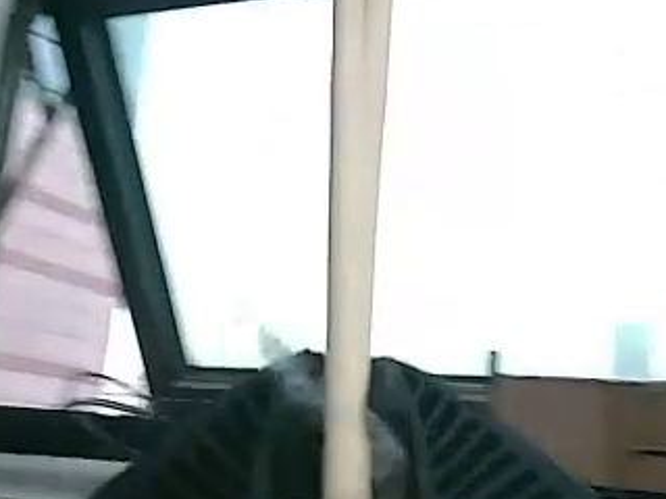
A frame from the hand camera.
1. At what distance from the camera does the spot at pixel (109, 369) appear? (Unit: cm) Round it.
96 cm
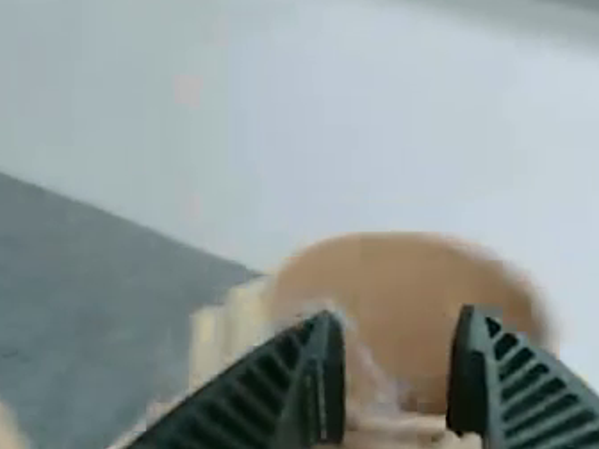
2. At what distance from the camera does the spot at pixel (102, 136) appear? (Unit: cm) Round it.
62 cm
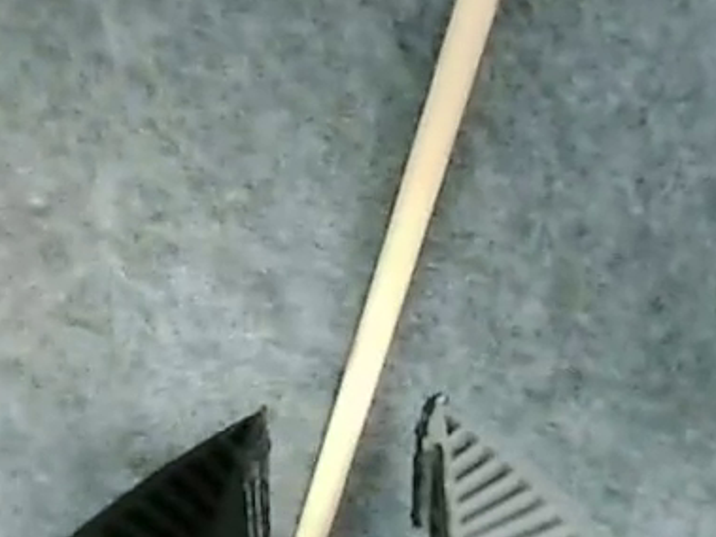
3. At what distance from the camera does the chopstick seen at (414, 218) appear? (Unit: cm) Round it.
13 cm
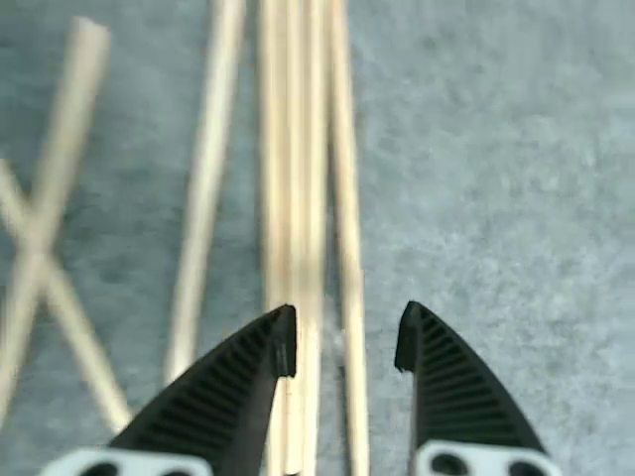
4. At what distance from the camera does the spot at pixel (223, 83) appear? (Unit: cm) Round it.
15 cm
